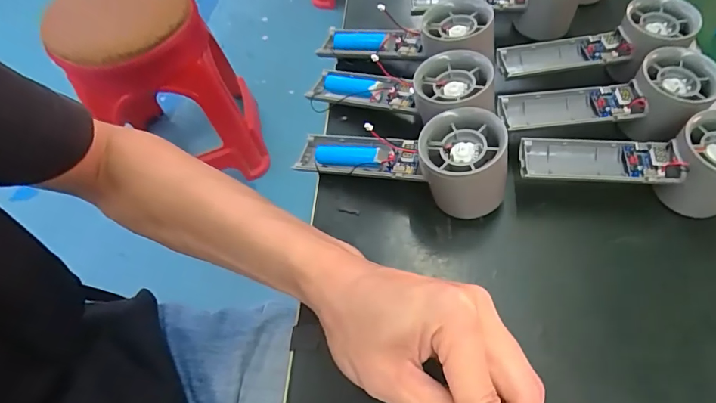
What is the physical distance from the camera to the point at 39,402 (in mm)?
315

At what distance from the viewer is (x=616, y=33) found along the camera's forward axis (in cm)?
34.1

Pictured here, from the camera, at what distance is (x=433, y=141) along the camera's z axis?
0.285 metres

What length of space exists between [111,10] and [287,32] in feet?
1.796

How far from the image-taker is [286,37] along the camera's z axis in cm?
143.7

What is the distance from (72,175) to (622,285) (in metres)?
0.390

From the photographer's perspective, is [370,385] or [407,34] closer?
[370,385]

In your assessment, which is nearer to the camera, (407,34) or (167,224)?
(167,224)

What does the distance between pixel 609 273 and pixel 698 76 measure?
165 mm

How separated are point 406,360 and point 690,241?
0.235m

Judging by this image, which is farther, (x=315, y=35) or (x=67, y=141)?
(x=315, y=35)

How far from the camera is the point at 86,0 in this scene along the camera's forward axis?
3.325ft

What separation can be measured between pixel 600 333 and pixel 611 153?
0.128 m

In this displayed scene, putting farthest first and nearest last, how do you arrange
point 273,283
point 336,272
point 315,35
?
1. point 315,35
2. point 273,283
3. point 336,272

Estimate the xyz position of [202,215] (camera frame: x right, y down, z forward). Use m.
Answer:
(-0.099, 0.009, 0.296)

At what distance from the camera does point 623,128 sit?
1.018 ft

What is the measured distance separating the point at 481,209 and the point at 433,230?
0.128 ft

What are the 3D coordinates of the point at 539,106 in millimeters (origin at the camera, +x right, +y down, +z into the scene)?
(145, -76, 326)

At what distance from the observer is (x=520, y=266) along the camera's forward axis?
0.944 ft

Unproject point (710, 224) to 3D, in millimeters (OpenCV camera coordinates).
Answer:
(258, 17, 283)

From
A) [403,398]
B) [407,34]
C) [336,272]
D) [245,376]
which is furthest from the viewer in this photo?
[245,376]

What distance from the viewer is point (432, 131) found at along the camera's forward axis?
0.287 metres

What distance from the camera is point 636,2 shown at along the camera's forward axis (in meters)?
0.335
